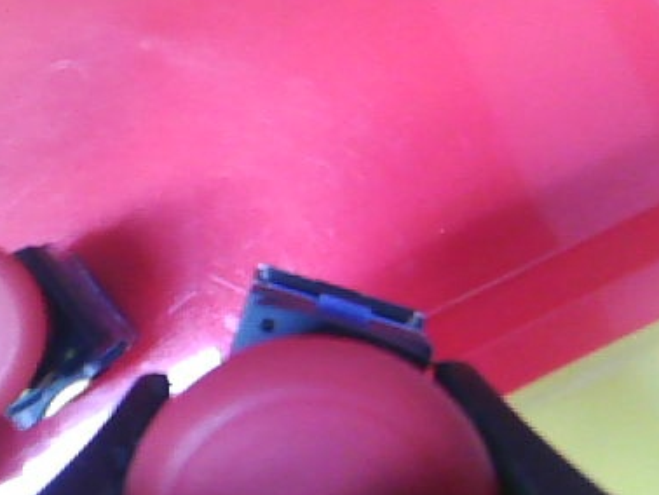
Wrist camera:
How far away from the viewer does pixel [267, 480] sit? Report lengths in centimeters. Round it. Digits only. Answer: 8
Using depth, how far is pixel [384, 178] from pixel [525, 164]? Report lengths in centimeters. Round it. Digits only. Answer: 4
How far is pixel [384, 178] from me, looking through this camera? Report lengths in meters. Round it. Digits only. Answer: 0.25
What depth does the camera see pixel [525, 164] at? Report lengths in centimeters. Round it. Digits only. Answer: 25
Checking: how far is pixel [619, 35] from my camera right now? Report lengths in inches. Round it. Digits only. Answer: 10
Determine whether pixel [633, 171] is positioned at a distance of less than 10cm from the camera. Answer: no
